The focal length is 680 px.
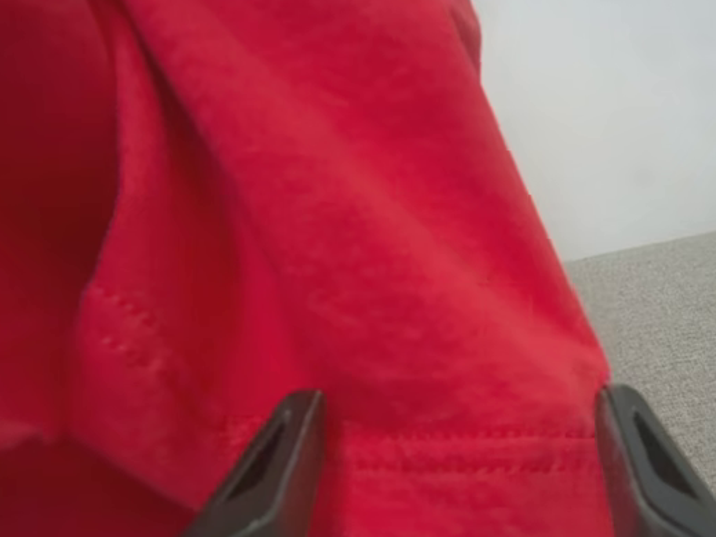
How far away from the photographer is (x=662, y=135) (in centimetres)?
50.4

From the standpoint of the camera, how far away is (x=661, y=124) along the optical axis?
0.501 m

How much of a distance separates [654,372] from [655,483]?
0.205 m

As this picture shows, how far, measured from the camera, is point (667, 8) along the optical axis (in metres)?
0.469

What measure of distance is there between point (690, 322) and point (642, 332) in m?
0.023

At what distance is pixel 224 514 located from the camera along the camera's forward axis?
0.275 feet

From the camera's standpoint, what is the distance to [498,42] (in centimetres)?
50.2

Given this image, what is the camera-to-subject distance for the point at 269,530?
0.083m

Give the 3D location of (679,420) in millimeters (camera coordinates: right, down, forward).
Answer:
(121, 57, 236)

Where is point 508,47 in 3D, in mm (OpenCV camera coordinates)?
(111, -162, 504)

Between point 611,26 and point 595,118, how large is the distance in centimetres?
6.5

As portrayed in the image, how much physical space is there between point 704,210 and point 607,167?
0.290 ft

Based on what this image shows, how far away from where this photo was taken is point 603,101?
50.4 centimetres

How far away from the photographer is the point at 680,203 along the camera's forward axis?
1.706ft

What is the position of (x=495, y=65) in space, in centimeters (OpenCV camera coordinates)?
(10.3, -15.0, 50.8)

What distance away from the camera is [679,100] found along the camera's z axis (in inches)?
19.30
